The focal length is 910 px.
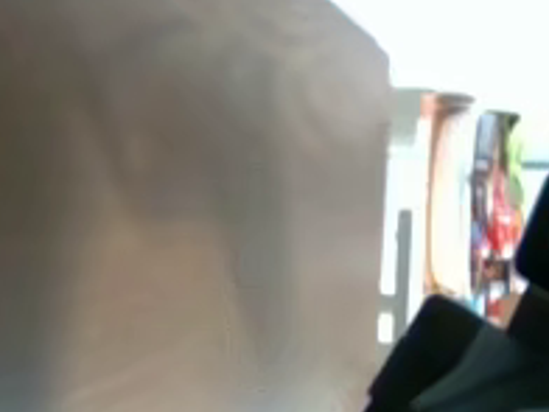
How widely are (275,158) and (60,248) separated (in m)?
0.277

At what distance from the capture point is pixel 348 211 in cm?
80.7

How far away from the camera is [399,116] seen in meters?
1.061

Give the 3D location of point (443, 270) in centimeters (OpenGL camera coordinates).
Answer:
(23.5, -9.2, -133.4)

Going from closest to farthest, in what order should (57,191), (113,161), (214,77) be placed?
(57,191) → (113,161) → (214,77)

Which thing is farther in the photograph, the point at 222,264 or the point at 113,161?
the point at 222,264

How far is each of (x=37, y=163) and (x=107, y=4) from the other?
3.09 inches

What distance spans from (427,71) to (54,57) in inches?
34.04

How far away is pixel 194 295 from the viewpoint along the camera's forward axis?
0.458m

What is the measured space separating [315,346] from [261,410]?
0.137 metres

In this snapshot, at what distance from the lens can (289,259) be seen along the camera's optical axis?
0.629m

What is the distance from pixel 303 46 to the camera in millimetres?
640

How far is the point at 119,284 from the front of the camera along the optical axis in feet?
1.222

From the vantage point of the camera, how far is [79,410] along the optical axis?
1.129ft

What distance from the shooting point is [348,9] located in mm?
771

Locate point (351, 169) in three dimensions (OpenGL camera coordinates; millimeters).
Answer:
(64, 32, -810)

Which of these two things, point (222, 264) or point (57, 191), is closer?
point (57, 191)

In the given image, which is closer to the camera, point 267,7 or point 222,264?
point 222,264

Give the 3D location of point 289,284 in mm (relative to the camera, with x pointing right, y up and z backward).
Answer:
(8, -54, -633)

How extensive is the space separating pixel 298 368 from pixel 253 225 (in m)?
0.168

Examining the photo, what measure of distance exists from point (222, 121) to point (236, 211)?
57mm

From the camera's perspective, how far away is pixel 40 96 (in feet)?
0.998

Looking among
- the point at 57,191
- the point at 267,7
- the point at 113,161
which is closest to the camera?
the point at 57,191
